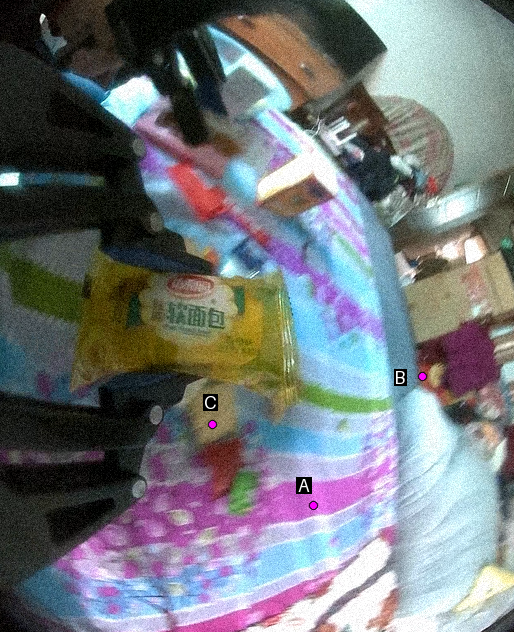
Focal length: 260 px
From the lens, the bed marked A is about 33.6cm away.
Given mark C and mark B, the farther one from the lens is mark B.
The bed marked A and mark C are 26.0cm apart.
